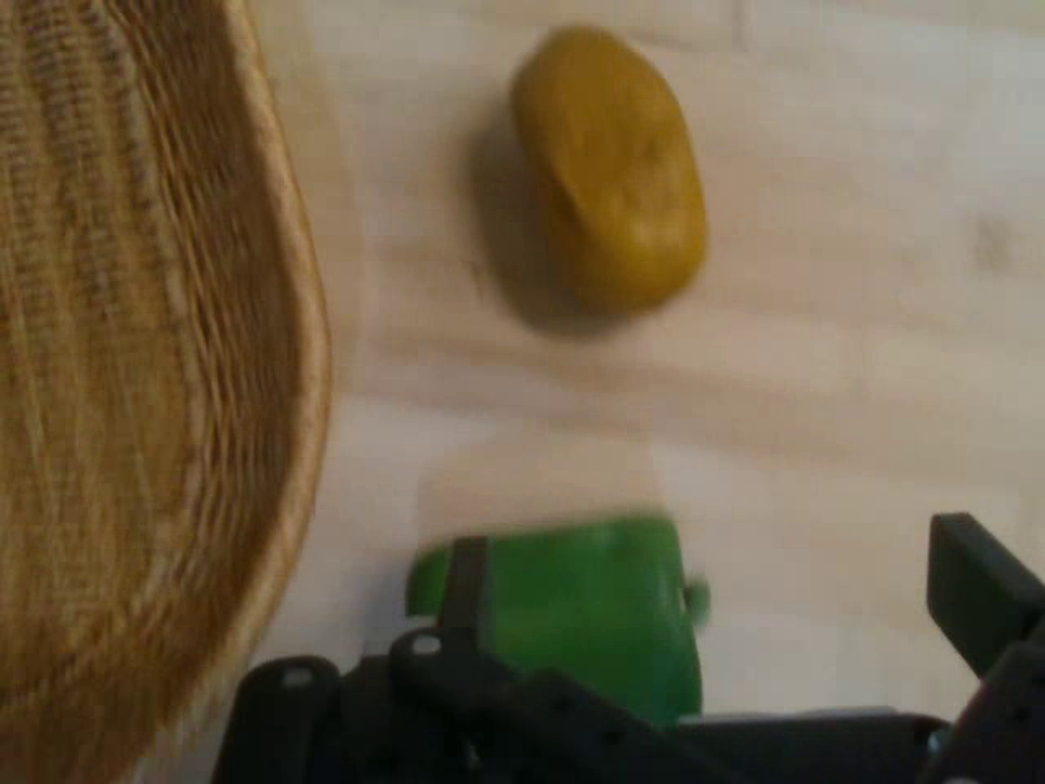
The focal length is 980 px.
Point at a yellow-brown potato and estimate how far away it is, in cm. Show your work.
Location: (611, 164)
Endpoints: (536, 191), (691, 144)
Size in pixels = sqrt((691 - 536)^2 + (191 - 144)^2) = 162 px
Actual size: about 4.9 cm
Depth = focal length * actual size / size in pixels = 980 * 4.9 / 162 = 29.6 cm
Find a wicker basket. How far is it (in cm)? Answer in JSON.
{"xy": [131, 410], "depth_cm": 31.3}
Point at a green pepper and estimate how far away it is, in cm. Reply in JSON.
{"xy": [572, 613], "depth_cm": 26.8}
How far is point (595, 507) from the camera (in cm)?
32.2
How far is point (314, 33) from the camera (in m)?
0.35
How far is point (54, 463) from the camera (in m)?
0.31
